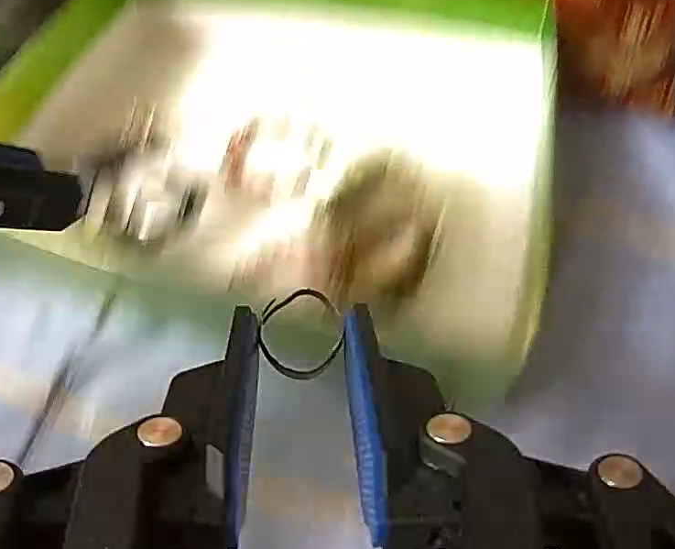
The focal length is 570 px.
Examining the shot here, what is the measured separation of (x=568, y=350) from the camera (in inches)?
9.38

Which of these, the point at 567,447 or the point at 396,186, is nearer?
the point at 567,447

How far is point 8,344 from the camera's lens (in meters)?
0.250

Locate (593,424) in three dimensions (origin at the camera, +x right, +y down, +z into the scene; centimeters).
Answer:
(10.9, 6.8, 21.8)

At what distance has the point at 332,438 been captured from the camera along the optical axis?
0.228 metres

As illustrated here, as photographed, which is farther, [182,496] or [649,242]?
[649,242]

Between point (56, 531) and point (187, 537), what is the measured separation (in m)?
0.019

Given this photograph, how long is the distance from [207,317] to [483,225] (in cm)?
13.8

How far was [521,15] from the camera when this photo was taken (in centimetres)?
27.8

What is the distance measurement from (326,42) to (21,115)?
0.625 feet

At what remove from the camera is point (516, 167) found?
11.29 inches

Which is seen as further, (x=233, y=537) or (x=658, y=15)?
(x=658, y=15)

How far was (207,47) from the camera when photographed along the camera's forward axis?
13.87 inches

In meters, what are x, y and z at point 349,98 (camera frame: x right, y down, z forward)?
(0.008, -0.103, 0.321)

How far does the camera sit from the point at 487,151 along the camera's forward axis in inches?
11.57

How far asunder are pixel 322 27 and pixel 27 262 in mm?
223

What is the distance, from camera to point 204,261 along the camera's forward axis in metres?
0.272
